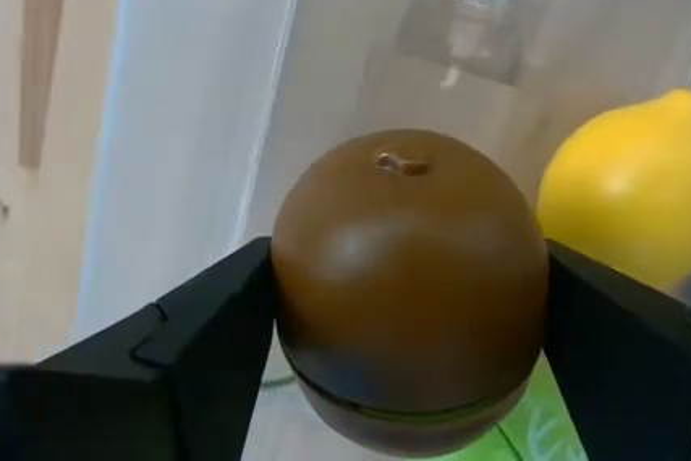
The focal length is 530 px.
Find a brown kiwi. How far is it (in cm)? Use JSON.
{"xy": [411, 261], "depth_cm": 8.1}
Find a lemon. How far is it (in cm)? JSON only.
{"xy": [638, 188], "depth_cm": 11.7}
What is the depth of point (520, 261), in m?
0.086
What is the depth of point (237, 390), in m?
0.079
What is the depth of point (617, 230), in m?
0.119
